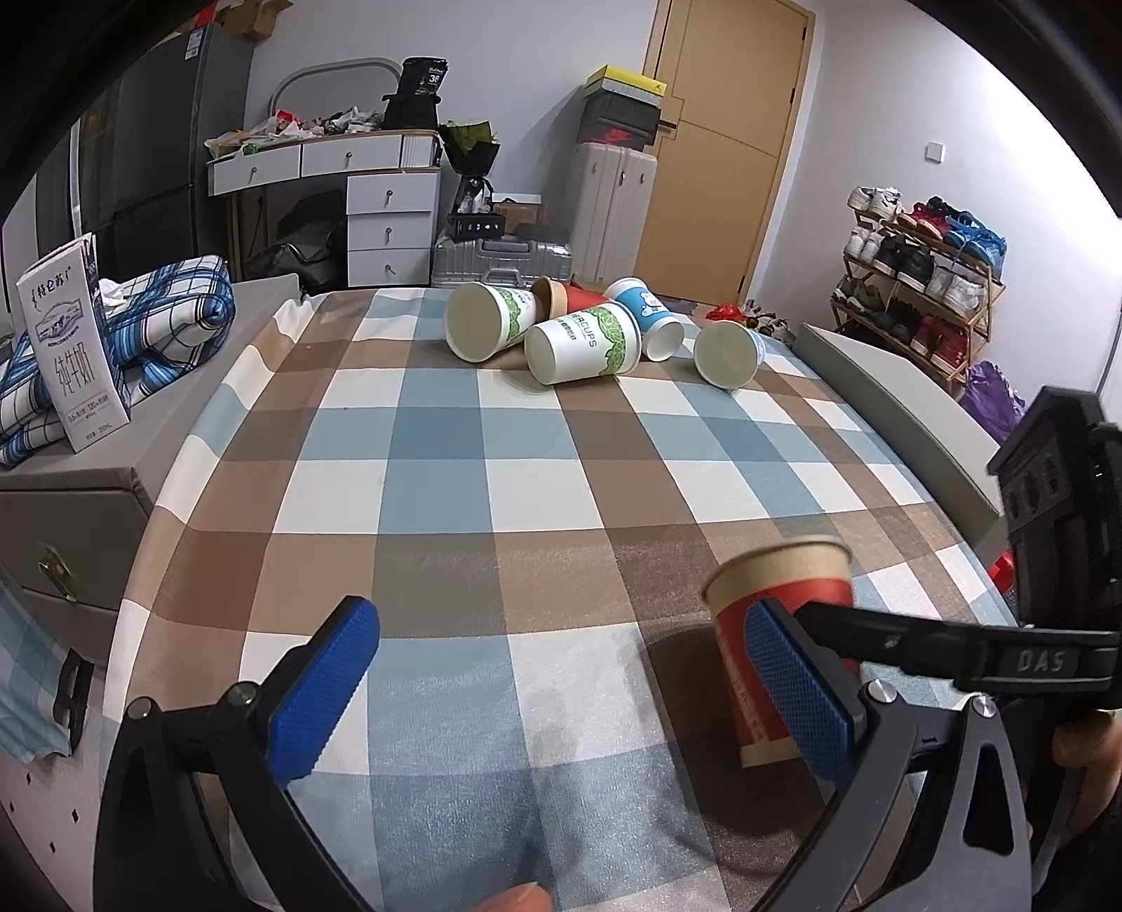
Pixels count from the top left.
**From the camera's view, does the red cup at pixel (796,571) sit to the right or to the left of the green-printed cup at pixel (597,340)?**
right

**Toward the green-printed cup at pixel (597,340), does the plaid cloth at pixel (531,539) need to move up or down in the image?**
up

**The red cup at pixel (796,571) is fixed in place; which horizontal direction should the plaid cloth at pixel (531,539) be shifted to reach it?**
right

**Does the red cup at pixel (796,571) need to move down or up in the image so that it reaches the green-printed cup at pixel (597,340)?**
up

